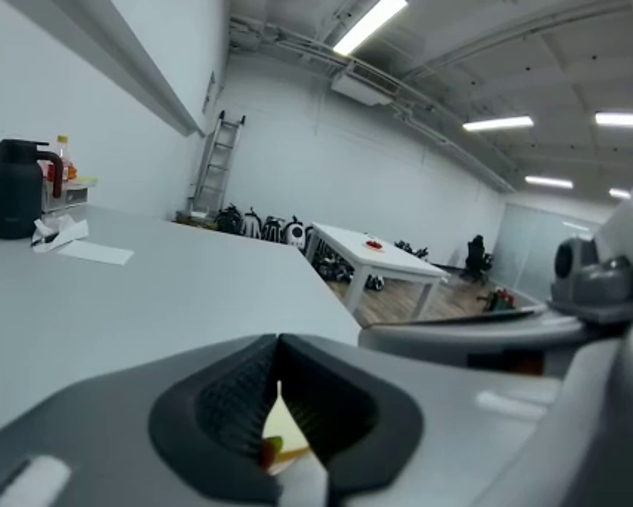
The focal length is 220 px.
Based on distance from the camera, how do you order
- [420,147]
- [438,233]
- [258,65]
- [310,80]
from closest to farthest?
[258,65] < [310,80] < [420,147] < [438,233]

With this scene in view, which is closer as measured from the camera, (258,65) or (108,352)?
(108,352)

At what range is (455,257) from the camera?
4708mm

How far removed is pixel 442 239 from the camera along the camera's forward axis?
439.8 centimetres

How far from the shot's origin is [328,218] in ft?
11.164

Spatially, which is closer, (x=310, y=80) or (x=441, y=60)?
(x=441, y=60)

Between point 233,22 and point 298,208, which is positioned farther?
point 298,208

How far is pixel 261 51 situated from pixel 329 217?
2653 millimetres

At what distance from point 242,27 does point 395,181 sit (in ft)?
10.422

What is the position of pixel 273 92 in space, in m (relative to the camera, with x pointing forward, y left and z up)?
(2.583, 0.517, 2.227)

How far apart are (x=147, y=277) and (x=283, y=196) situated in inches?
112.45

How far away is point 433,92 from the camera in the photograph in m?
2.839

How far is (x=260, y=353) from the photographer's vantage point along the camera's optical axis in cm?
9.3

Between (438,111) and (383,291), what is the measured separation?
124.37 inches

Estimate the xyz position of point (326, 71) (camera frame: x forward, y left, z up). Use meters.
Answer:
(2.707, -0.270, 2.648)

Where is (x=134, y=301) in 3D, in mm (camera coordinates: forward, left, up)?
(278, 279, -86)

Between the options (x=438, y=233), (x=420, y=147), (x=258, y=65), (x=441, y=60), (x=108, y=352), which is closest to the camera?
(x=108, y=352)

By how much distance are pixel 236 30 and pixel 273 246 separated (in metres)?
2.923

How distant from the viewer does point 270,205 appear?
303.8cm

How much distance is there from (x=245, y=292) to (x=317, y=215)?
2.966 metres

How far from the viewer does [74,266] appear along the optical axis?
0.267 meters

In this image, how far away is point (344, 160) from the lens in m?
3.229

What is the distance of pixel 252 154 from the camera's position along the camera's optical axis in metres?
2.749
